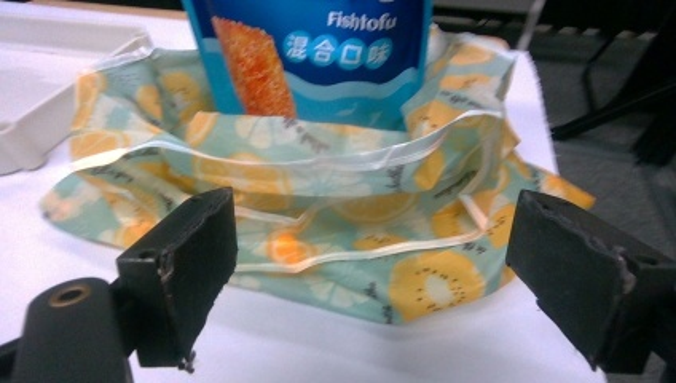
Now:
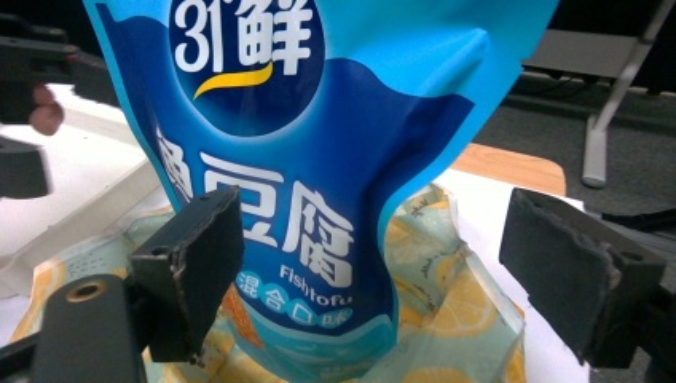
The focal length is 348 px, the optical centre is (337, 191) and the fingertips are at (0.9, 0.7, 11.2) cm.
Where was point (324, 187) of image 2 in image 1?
out of view
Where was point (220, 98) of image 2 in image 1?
out of view
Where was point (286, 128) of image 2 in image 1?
out of view
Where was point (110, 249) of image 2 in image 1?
[140, 68]
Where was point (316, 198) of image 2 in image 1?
out of view
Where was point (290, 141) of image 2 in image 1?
out of view
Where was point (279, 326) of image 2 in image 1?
[323, 87]
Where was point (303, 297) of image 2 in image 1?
[353, 34]
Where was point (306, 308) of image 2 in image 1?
[356, 44]
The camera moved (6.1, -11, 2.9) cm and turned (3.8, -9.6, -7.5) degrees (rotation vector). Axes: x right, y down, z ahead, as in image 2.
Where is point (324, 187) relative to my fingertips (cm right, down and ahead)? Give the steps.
Same point in image 1: out of view, so can't triangulate
Depth: about 11.8 cm
Right of the camera = (x - centre x) * depth / focal length = (324 - 337) * 11.8 / 348 = -0.4 cm
Down from the camera = (y - centre y) * depth / focal length = (187 - 191) * 11.8 / 348 = -0.1 cm
From the fingertips = (right, down, depth) - fingertips = (-0.4, -0.1, 11.8) - (0.9, 0.7, 11.2) = (-1.3, -0.8, 0.6) cm
Is that point where the fingertips would close? maybe
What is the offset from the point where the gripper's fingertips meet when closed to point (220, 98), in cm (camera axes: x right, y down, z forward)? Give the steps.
Same point in image 1: out of view, so can't triangulate
Depth: about 13.0 cm
Right of the camera = (x - centre x) * depth / focal length = (220 - 337) * 13.0 / 348 = -4.4 cm
Down from the camera = (y - centre y) * depth / focal length = (98 - 191) * 13.0 / 348 = -3.5 cm
From the fingertips = (right, down, depth) - fingertips = (-4.4, -3.5, 13.0) - (0.9, 0.7, 11.2) = (-5.3, -4.2, 1.8) cm
Is that point where the fingertips would close? no
